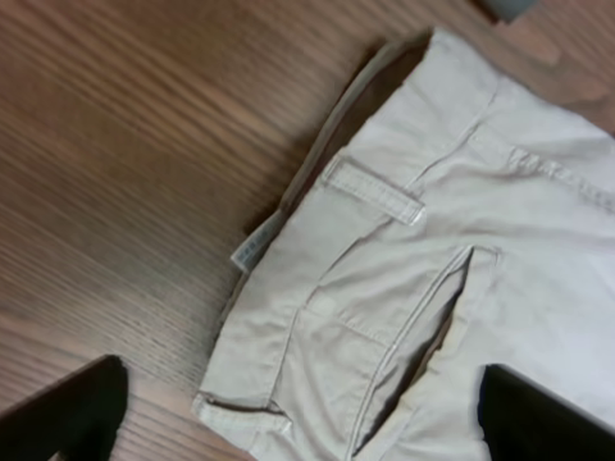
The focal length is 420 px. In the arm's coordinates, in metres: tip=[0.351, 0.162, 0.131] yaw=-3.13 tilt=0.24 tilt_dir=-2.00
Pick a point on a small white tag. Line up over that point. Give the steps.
Small white tag: at (250, 250)
Going straight down, the gripper lands at: (280, 242)
Offset right in the image: about -0.015 m
Offset up in the image: about -0.008 m
Image right, in the arm's axes = (cos(yaw), sin(yaw)) = (cos(-3.13), sin(-3.13)) = (-1.000, -0.012)
Image up, in the arm's axes = (-sin(yaw), cos(yaw)) = (0.012, -1.000)
Move = offset right * image right + offset up * image up = -0.015 * (-1.000, -0.012) + (-0.008) * (0.012, -1.000) = (0.015, 0.008) m
New position = tip + move = (0.351, 0.162) + (0.015, 0.008) = (0.366, 0.170) m
Distance to move = sqrt(0.015^2 + 0.008^2) = 0.017 m
Lined up before the move (within 0.02 m)? 0.017 < 0.02, so yes
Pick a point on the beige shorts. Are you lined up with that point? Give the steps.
Beige shorts: at (473, 229)
Going straight down, the gripper lands at: (280, 242)
Offset right in the image: about 0.103 m
Offset up in the image: about 0.006 m
Image right, in the arm's axes = (cos(yaw), sin(yaw)) = (cos(-3.13), sin(-3.13)) = (-1.000, -0.012)
Image up, in the arm's axes = (-sin(yaw), cos(yaw)) = (0.012, -1.000)
Move = offset right * image right + offset up * image up = 0.103 * (-1.000, -0.012) + 0.006 * (0.012, -1.000) = (-0.103, -0.007) m
New position = tip + move = (0.351, 0.162) + (-0.103, -0.007) = (0.248, 0.155) m
Distance to move = sqrt((-0.103)^2 + (-0.007)^2) = 0.103 m
Lined up (within 0.02 m)? 0.103 >= 0.02, so no
